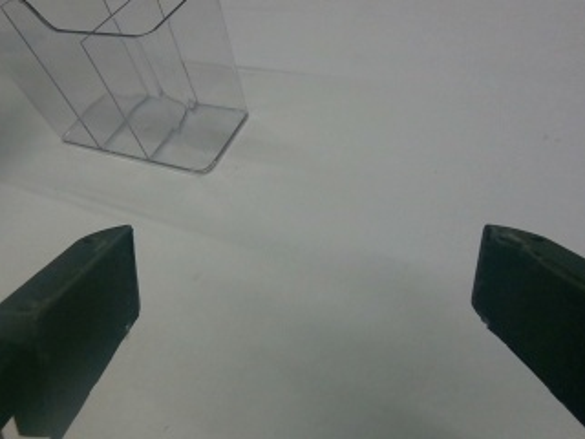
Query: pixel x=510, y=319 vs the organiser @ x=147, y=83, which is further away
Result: organiser @ x=147, y=83
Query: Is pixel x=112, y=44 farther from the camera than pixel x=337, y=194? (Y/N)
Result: N
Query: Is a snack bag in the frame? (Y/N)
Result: N
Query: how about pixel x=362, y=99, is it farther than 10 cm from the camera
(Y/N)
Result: Y
